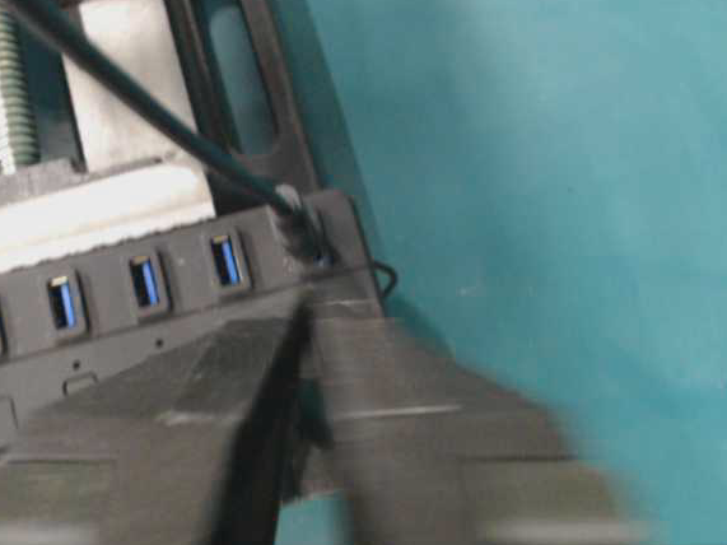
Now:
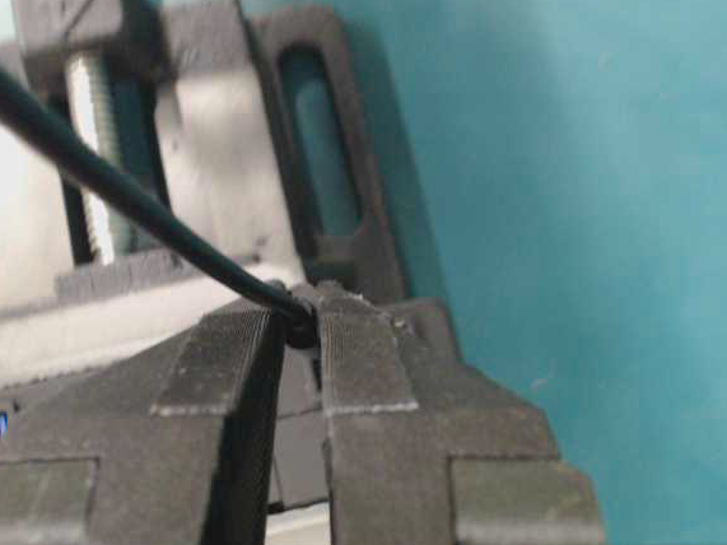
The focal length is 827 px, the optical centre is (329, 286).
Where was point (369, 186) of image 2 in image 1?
[284, 103]
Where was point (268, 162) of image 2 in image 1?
[175, 77]
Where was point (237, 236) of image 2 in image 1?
[145, 151]
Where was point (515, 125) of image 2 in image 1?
[431, 39]
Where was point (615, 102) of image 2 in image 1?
[531, 12]
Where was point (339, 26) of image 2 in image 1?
out of view
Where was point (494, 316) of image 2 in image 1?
[417, 228]
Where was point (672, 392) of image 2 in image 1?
[599, 295]
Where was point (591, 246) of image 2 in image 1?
[512, 154]
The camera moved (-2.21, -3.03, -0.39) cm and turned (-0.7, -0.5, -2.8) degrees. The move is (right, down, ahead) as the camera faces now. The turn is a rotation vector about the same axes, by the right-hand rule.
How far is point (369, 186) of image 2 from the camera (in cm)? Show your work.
In image 1: (284, 103)
Lens distortion: small
Without the rotation = (284, 103) rotated by (0.7, 0.5, 2.8) degrees = (300, 91)
Shift in y = 91 - 186 = -95 px
Pixels from centre = 91 - 286 = -195 px
Depth = (focal length · move down - pixels from centre · move ahead) / shift = (827 · (-3.03) - (-195) · (-0.39)) / (-95) = (-2505.81 - 76.05) / (-95) = -2581.86 / (-95) = 27.2 cm
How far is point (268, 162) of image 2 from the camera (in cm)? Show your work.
In image 1: (175, 77)
Lens distortion: small
Without the rotation = (175, 77) rotated by (0.7, 0.5, 2.8) degrees = (193, 59)
Shift in y = 59 - 162 = -103 px
Pixels from centre = 59 - 286 = -227 px
Depth = (focal length · move down - pixels from centre · move ahead) / shift = (827 · (-3.03) - (-227) · (-0.39)) / (-103) = (-2505.81 - 88.53) / (-103) = -2594.34 / (-103) = 25.2 cm
